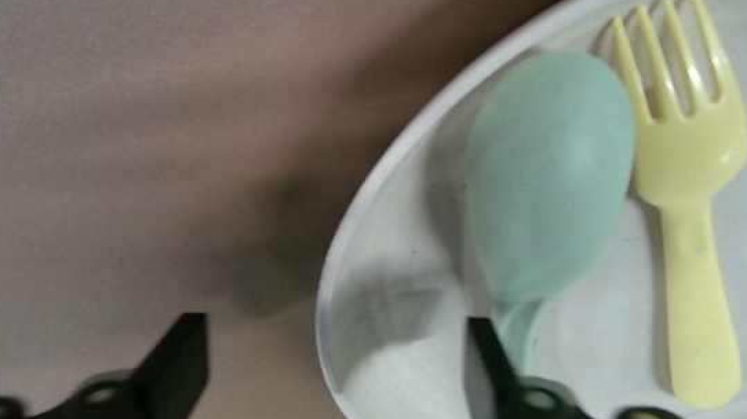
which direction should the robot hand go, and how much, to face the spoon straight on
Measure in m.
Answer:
Adjust 0.050 meters right and 0.060 meters up.
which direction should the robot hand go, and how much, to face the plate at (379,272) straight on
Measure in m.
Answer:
Adjust 0.013 meters right and 0.031 meters up.
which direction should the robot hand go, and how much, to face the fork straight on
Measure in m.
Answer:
Adjust 0.088 meters right and 0.056 meters up.
